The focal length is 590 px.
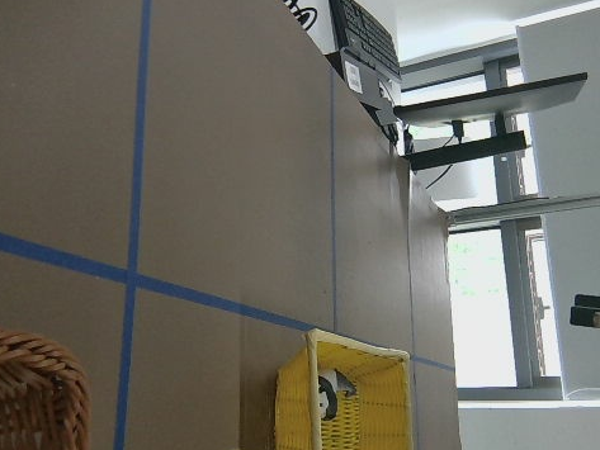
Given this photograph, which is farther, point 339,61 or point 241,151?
point 339,61

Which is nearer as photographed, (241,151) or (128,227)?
(128,227)

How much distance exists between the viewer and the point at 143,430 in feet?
1.35

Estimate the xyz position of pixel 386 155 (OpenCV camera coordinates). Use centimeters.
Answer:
(16.1, -13.0, 110.6)

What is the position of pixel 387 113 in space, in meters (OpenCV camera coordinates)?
(0.200, -0.255, 1.353)

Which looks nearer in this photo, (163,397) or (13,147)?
(13,147)

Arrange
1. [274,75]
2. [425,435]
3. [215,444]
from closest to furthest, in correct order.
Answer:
1. [215,444]
2. [274,75]
3. [425,435]

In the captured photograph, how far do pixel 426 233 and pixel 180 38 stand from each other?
36.63 inches

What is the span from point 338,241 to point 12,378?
589 millimetres

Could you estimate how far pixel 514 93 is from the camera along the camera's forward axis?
106.2 cm

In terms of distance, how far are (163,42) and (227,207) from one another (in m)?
0.16

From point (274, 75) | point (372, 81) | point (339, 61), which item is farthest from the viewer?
point (372, 81)

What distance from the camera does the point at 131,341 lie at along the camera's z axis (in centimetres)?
41.2

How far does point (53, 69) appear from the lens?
382 millimetres

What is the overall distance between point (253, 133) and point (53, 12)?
26.4 cm

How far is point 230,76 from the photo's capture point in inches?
23.47

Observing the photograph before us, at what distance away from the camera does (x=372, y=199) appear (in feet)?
3.24

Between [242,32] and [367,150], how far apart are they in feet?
1.36

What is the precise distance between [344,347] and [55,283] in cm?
33.5

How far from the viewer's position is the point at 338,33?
1.24m

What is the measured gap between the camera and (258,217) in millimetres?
612

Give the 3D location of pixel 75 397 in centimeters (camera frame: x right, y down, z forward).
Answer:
(-10.3, 7.9, 26.7)

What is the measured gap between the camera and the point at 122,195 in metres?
0.42
